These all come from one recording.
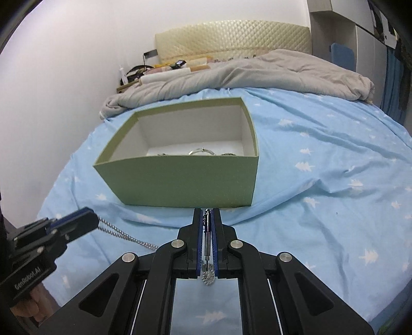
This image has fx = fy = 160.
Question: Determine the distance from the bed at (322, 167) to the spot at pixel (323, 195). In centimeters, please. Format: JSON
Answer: {"estimate_cm": 7.8}

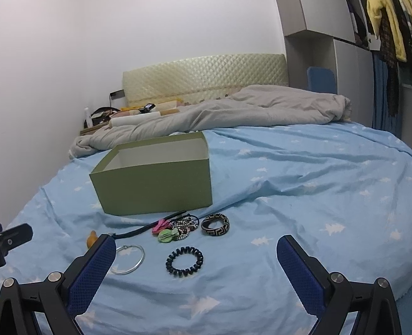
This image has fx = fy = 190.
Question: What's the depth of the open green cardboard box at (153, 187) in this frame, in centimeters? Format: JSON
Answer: {"estimate_cm": 35.8}

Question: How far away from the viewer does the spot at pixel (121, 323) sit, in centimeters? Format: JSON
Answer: {"estimate_cm": 16.6}

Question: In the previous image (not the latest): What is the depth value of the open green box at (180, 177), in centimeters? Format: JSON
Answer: {"estimate_cm": 20.8}

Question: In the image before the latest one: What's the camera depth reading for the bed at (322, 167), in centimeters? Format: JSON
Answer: {"estimate_cm": 26.5}

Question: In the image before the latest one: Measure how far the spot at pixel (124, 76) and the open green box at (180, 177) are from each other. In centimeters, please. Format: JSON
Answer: {"estimate_cm": 174.9}

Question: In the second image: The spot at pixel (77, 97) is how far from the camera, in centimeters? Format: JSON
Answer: {"estimate_cm": 154.7}

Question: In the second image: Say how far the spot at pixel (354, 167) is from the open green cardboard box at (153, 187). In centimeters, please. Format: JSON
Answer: {"estimate_cm": 54.4}

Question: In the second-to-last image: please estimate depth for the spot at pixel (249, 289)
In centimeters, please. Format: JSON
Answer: {"estimate_cm": 4.9}

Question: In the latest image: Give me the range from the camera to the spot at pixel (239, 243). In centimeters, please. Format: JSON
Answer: {"estimate_cm": 28.6}

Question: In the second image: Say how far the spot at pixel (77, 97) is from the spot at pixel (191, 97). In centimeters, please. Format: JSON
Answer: {"estimate_cm": 120.6}

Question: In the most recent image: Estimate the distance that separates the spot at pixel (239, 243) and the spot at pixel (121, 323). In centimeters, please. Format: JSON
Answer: {"estimate_cm": 21.3}

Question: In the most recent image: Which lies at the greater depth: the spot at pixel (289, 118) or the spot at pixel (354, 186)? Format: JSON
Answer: {"estimate": "spot at pixel (289, 118)"}

